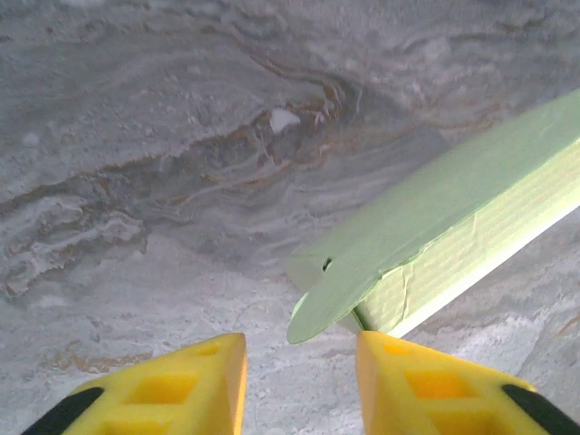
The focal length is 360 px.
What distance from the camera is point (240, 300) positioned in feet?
0.790

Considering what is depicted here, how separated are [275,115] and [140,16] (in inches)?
5.10

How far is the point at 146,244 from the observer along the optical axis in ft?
0.800

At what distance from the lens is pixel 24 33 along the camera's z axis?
0.263 metres

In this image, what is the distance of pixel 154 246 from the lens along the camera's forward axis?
24.4cm

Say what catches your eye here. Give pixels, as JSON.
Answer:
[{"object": "box", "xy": [453, 208]}]

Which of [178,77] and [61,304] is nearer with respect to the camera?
[61,304]

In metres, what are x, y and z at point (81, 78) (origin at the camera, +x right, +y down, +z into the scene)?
(-0.157, -0.103, 0.259)

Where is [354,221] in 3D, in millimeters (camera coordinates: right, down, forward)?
(43, 2, 251)

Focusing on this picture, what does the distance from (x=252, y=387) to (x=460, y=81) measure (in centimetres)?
26.9

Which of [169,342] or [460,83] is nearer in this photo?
[169,342]

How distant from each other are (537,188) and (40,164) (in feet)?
0.983

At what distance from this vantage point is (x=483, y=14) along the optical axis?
0.914ft

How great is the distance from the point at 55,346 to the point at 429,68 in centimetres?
33.0

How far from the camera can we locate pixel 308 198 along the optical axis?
0.253m

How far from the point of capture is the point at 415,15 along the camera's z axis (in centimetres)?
27.7

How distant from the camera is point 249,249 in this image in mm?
246
